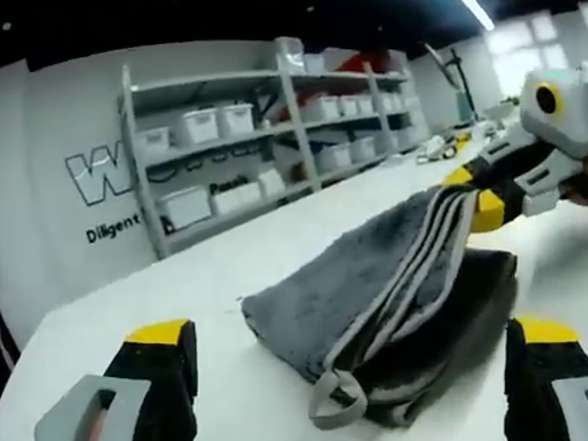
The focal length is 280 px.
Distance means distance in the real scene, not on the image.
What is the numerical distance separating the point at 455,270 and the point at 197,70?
317.2 cm

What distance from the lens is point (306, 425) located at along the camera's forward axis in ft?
0.467

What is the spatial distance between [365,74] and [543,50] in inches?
153.94

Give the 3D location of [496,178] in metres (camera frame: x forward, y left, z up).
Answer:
(0.195, -0.171, 0.034)

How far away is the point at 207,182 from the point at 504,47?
5.870 meters

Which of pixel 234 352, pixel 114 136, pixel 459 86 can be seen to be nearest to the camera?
pixel 234 352

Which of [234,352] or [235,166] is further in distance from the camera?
[235,166]

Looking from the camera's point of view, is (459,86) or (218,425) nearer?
(218,425)

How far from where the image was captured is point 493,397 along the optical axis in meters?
0.104

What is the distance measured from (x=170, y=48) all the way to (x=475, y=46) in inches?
220.82

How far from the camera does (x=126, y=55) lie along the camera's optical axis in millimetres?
2113

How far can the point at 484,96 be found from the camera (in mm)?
4371

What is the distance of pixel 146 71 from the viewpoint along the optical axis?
2.263 metres

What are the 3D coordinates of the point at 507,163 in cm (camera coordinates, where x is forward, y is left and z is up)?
(19.0, -18.2, 4.7)

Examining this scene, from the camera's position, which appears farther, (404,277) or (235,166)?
(235,166)

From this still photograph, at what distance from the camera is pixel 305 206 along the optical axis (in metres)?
0.978

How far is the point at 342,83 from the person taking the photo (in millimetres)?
3371

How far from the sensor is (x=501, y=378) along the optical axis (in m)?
0.112

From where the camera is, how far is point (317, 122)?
280.6cm

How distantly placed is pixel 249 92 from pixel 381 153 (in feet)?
6.728

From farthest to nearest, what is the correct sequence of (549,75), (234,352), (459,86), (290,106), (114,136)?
(290,106)
(114,136)
(459,86)
(234,352)
(549,75)

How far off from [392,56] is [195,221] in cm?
453.1

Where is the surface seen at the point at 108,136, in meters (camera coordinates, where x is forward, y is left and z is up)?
(2.058, 1.691, 0.677)
